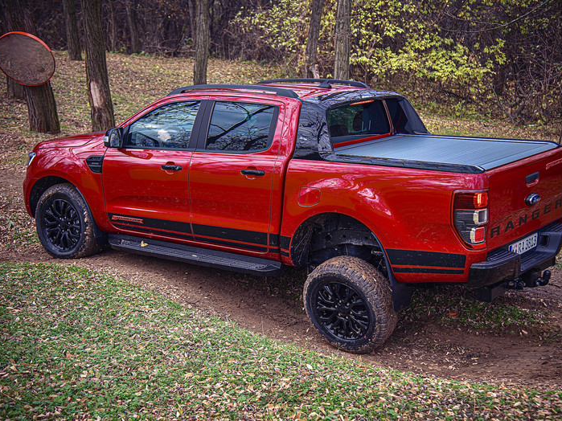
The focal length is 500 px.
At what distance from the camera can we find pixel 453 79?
16959 millimetres

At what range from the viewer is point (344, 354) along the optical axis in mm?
4226

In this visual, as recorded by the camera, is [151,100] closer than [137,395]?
No

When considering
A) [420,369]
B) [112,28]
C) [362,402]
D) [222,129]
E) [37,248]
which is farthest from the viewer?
[112,28]

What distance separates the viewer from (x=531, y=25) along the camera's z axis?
615 inches

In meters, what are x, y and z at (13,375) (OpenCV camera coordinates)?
(-1.80, 1.11, 3.44)

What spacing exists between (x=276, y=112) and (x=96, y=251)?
287 centimetres

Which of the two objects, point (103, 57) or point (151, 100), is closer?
point (103, 57)

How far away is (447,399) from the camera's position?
10.6 feet

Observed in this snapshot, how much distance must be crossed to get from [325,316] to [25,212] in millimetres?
5351

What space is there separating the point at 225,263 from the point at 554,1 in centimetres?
1018

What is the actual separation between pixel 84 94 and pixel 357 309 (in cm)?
1358

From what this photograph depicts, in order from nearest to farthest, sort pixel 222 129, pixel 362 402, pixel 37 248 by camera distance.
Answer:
pixel 362 402 → pixel 222 129 → pixel 37 248

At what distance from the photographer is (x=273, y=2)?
2055 centimetres

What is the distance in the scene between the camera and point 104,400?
10.6 feet

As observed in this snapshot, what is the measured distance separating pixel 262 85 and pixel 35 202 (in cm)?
334

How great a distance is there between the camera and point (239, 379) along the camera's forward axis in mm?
3509

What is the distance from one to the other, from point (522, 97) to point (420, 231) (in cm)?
1525

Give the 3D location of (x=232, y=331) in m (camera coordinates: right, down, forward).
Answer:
(-0.41, 1.03, 4.31)

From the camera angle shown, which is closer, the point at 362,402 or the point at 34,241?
the point at 362,402

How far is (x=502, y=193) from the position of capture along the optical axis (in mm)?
3636

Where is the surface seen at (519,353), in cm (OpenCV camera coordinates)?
(198, 119, 412)

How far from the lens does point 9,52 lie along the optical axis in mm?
10084
